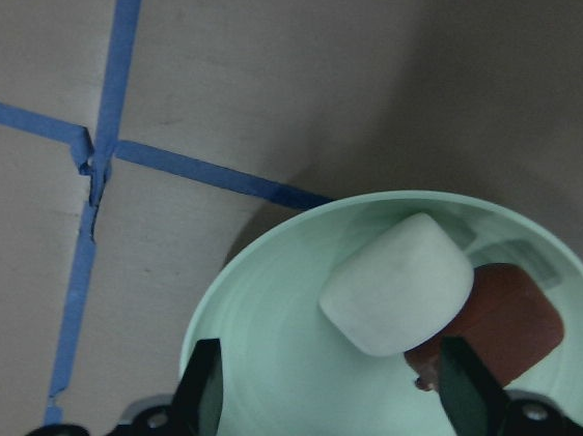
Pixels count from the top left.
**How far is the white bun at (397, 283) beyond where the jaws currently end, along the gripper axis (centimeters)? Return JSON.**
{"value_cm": 3.5}

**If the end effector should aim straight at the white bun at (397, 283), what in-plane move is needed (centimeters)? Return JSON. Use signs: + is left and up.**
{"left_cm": -3.0, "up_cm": 1.6}

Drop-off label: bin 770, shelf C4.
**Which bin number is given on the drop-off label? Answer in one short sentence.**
The label gives bin 770.

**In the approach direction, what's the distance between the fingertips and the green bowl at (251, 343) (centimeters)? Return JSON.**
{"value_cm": 7.6}

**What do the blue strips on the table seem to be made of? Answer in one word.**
Tape

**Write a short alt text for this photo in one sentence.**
A pale green bowl holding a white object and a reddish-brown object sits on a grey table marked with blue tape.

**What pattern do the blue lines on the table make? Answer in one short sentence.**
They cross each other near the left side of the photo.

